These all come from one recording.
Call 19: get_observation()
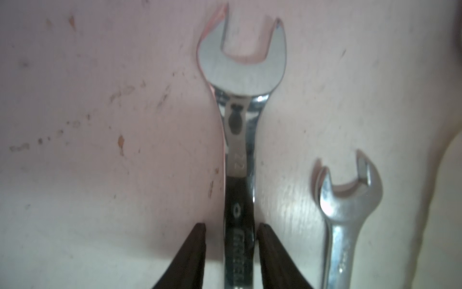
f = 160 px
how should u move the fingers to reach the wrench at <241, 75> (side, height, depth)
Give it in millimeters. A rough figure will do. 5 mm to the right; 79 mm up; 25 mm forward
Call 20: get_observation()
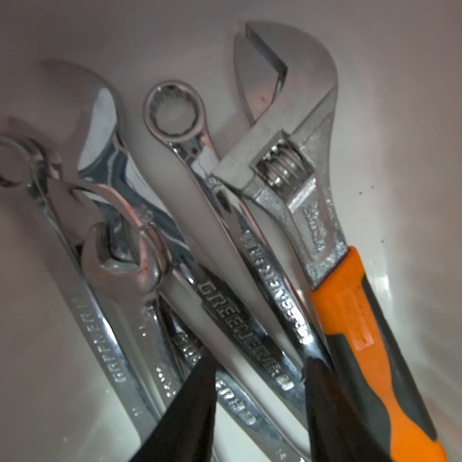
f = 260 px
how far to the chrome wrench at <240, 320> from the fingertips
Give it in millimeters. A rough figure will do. Approx. 21 mm
